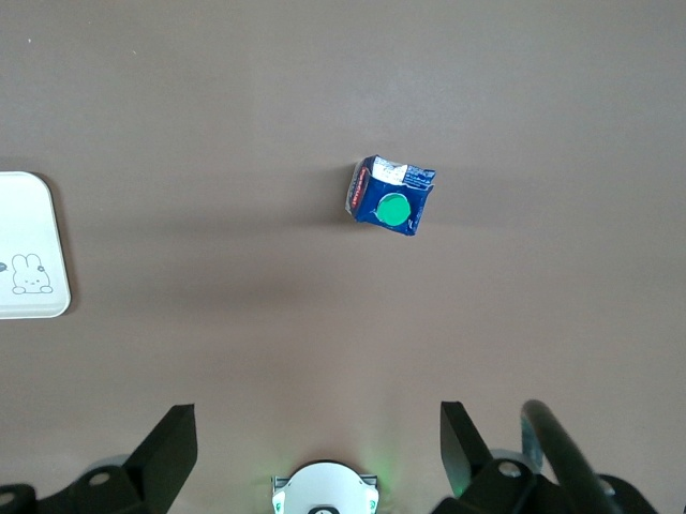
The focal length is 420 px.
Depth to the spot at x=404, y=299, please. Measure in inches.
The range from the camera to the spot at x=404, y=299 is 25.8 in.
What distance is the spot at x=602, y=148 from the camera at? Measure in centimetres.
Looking through the camera, the spot at x=602, y=148 is about 60.5 cm away.
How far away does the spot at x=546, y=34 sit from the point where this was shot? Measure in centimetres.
The spot at x=546, y=34 sits 56.5 cm from the camera.
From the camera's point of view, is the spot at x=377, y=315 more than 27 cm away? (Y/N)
Y
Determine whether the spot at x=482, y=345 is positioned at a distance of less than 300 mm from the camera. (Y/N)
N
